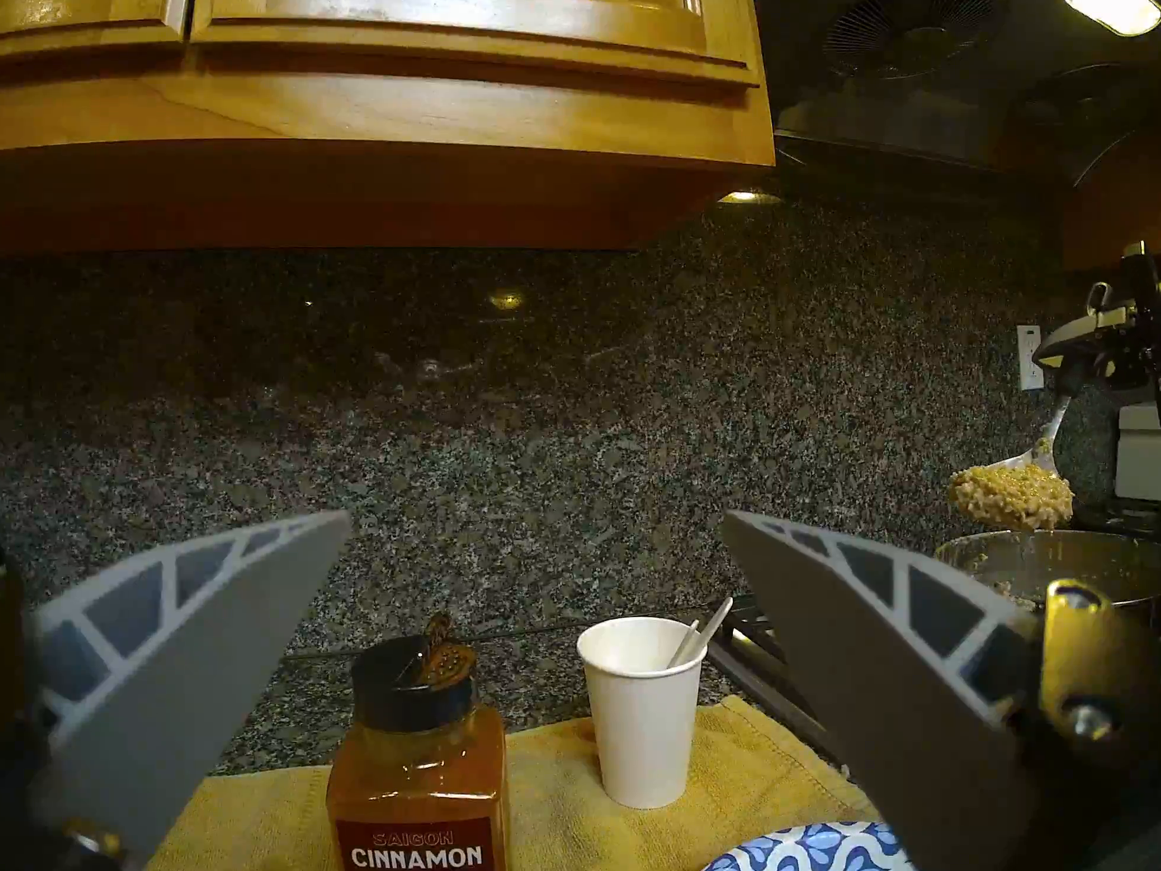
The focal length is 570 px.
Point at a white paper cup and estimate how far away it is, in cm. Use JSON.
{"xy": [642, 698], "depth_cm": 34.1}
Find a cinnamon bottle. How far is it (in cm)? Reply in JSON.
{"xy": [416, 796], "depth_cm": 21.3}
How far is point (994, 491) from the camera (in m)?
0.294
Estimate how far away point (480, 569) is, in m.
0.651
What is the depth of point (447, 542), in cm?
64.5
